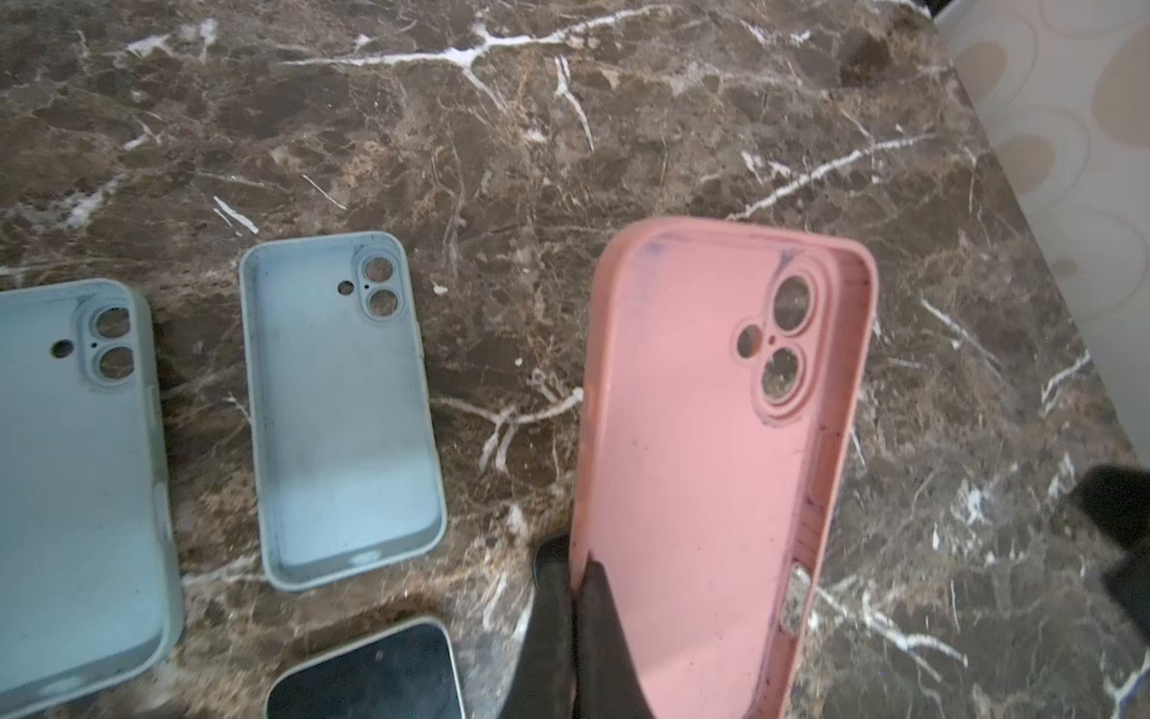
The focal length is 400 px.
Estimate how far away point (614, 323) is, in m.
0.082
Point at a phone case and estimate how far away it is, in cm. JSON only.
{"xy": [713, 455], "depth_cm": 10.5}
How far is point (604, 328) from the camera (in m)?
0.082
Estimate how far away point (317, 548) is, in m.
0.179
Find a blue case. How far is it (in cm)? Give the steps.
Pixel: (349, 483)
Opposite edges: (324, 237), (358, 572)
Apparent size = sqrt((358 - 324)^2 + (572 - 237)^2) = 337 px
True size: about 15.4 cm
Distance from the camera = focal length * true size / apparent size = 400 * 15.4 / 337 = 18.3 cm
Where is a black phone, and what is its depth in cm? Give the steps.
Pixel: (385, 677)
Opposite edges: (294, 668), (455, 668)
Apparent size = 455 - 294 = 161 px
True size: about 6.4 cm
Distance from the camera = focal length * true size / apparent size = 400 * 6.4 / 161 = 15.9 cm
